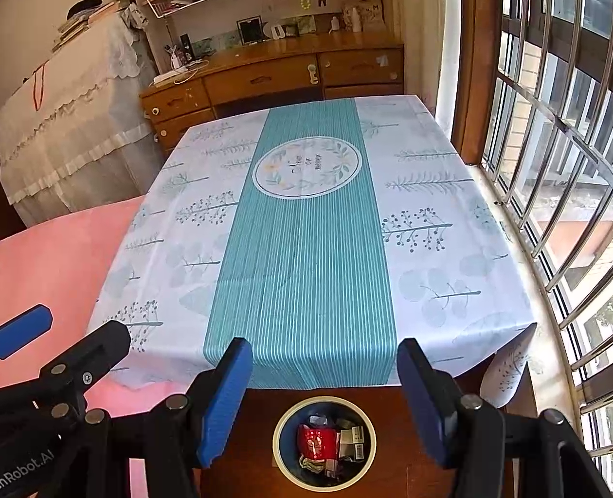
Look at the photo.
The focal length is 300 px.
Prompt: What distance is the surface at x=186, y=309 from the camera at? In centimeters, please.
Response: 39.5

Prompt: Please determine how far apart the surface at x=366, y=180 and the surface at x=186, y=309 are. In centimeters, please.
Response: 35.6

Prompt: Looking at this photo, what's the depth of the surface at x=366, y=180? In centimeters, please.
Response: 49.9

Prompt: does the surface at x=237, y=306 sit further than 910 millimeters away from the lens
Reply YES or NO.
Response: NO

